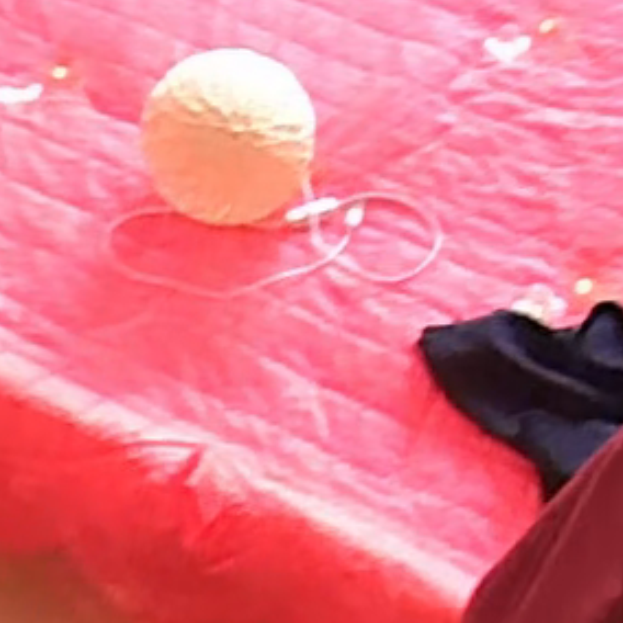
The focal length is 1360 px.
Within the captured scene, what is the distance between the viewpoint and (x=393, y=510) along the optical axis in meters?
1.046

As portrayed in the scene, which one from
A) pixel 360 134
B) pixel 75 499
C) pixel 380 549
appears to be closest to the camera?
pixel 380 549

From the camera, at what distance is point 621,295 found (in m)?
1.120

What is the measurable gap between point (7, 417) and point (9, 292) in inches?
4.93

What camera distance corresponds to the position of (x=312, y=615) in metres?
0.998

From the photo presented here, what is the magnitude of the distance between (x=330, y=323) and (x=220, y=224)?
13.6 centimetres

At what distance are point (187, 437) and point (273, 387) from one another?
92 mm

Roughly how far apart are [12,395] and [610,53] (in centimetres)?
62.0

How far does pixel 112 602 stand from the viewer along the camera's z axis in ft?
4.027

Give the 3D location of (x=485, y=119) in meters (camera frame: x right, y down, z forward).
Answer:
(0.158, -0.174, 1.224)

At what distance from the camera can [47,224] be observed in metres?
1.206

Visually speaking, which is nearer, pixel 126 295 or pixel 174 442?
pixel 174 442

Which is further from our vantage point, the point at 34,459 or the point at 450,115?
the point at 450,115

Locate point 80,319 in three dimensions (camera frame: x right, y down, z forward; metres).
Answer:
(-0.193, 0.006, 1.158)

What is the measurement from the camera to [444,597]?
988mm

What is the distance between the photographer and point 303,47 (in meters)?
1.268

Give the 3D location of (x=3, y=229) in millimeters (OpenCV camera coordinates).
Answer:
(-268, -72, 1202)

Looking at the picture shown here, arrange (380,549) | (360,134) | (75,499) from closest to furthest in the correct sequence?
(380,549), (75,499), (360,134)

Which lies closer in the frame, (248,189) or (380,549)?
(380,549)

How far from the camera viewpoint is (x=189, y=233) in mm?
1187

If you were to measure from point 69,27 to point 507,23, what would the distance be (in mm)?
422

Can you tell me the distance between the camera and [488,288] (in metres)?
1.138

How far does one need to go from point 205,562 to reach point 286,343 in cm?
18.8
